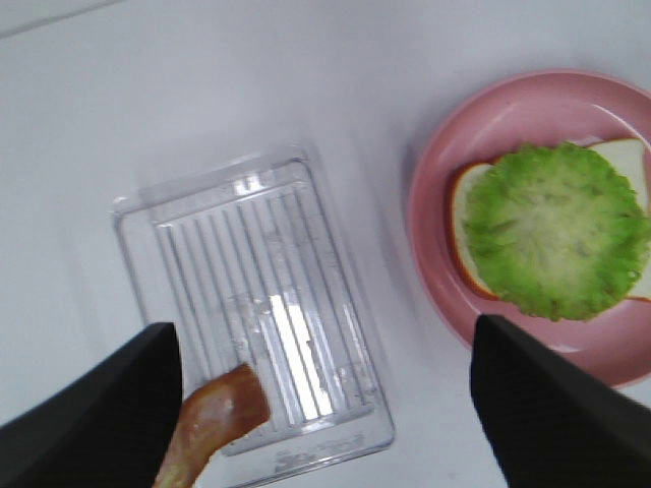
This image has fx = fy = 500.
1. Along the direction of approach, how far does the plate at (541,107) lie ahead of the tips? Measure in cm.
25.8 centimeters
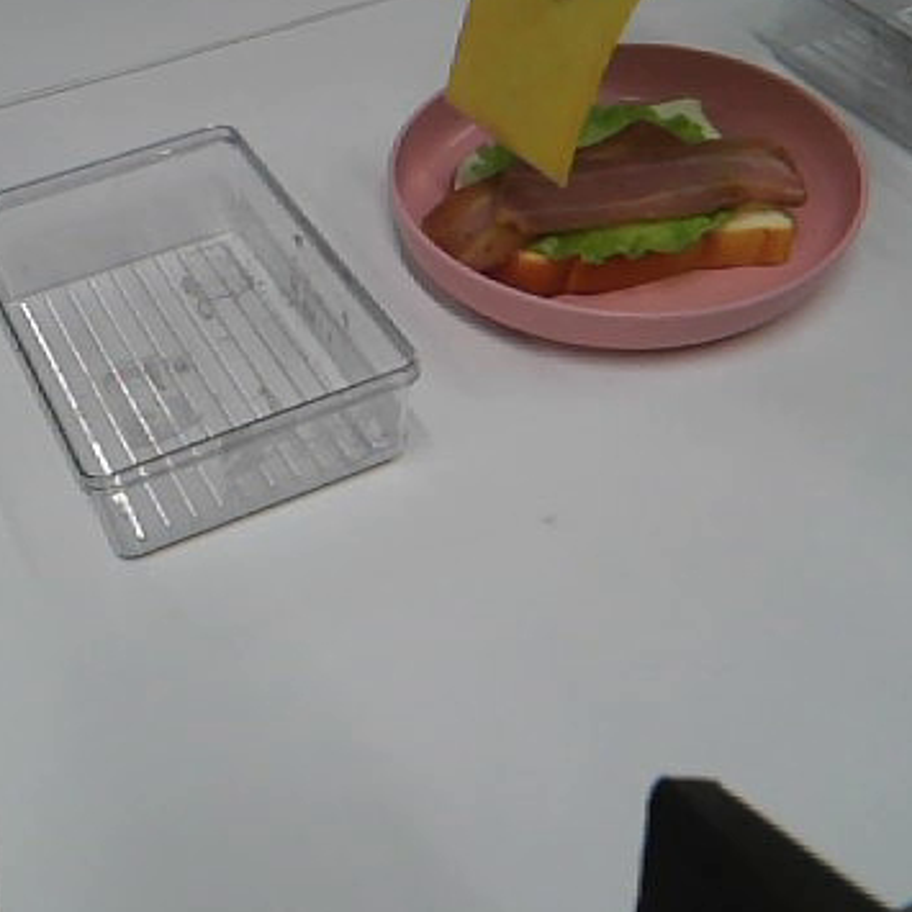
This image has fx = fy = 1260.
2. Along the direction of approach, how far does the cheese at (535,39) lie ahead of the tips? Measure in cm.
42.0 centimeters
